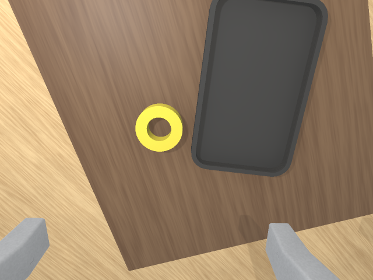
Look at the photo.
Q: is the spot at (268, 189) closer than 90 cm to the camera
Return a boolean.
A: True
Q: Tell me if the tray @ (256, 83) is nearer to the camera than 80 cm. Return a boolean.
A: True
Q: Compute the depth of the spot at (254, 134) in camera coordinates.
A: Approximately 36.9 cm.
